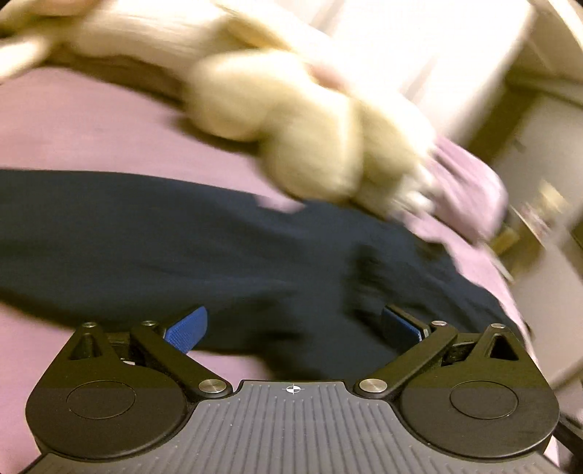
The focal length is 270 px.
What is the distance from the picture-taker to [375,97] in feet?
1.370

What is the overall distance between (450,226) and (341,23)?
162.9 cm

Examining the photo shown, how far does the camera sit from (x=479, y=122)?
9.304ft

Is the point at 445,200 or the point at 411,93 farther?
the point at 411,93

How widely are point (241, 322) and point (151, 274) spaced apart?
2.94 inches

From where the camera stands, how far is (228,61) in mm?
377

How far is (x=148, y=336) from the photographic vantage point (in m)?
0.081

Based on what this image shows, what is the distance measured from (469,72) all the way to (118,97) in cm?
220.6

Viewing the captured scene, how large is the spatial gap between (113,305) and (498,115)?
13.256ft

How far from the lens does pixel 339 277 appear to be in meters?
0.271

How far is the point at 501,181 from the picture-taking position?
7.353 feet

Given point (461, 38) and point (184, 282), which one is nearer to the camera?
point (184, 282)

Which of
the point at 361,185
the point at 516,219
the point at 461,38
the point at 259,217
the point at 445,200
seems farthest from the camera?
the point at 516,219

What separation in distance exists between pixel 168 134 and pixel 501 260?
2496 millimetres

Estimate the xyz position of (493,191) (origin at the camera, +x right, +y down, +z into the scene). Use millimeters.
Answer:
(673, -168, 716)

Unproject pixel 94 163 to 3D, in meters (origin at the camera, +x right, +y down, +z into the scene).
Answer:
(-0.239, -0.096, 0.258)

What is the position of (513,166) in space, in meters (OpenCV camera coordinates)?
(2.366, -0.805, 2.114)

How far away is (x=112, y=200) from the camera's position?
8.34 inches

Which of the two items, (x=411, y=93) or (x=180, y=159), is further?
(x=411, y=93)

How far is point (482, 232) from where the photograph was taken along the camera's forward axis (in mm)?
729

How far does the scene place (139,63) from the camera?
43.4 centimetres

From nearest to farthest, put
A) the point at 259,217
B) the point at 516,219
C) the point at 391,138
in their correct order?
the point at 259,217 < the point at 391,138 < the point at 516,219

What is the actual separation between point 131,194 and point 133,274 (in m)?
0.101
